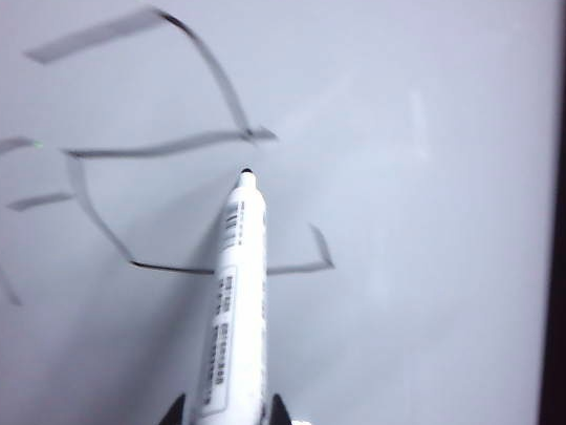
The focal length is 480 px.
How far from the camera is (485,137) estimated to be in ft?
0.56

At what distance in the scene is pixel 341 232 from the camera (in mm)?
204

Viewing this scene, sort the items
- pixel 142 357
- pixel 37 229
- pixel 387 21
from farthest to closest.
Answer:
1. pixel 142 357
2. pixel 37 229
3. pixel 387 21

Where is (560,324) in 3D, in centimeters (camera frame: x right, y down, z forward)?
(11.5, 4.7, 20.0)

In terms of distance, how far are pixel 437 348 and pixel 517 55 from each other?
13.7 centimetres

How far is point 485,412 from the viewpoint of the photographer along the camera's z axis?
9.62 inches

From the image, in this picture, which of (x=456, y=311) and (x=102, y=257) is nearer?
(x=456, y=311)

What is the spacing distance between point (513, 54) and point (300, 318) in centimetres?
14.7

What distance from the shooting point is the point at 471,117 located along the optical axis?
167 mm

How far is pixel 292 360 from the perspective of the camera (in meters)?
0.25

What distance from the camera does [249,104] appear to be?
0.18 metres

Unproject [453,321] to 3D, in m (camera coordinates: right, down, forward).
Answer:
(0.077, 0.049, 0.217)

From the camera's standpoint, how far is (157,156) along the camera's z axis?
0.20 metres

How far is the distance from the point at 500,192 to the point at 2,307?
0.907 feet

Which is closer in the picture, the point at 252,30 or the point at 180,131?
the point at 252,30

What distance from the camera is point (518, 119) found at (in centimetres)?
16.4

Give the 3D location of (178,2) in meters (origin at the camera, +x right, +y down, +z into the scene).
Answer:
(-0.036, -0.072, 0.166)

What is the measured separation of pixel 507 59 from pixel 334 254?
0.10 m

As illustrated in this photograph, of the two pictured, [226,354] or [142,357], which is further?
[142,357]

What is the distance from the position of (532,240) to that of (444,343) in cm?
6.7

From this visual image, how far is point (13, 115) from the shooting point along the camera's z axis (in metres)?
0.21

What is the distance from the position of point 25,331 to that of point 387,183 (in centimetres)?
23.9

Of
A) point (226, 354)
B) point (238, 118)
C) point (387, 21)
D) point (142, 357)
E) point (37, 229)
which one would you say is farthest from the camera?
point (142, 357)
